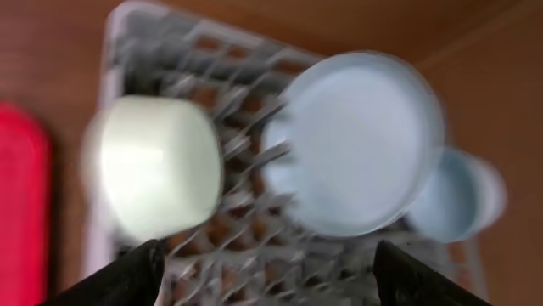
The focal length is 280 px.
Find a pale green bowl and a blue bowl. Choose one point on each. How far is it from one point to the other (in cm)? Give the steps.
Pale green bowl: pixel (157, 166), depth ≈ 17.3 cm
Blue bowl: pixel (459, 200), depth ≈ 34.1 cm
Difference across the image ≈ 31.2 cm
Depth difference = 34.1 - 17.3 = 16.8 cm
Straight-line distance = √(difference across the image² + depth difference²) = √(31.2² + 16.8²) = 35.4 cm
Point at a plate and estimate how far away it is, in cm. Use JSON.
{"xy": [356, 139], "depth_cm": 28.5}
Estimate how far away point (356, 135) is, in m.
0.28
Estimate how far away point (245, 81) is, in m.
0.34
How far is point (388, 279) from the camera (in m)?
0.09
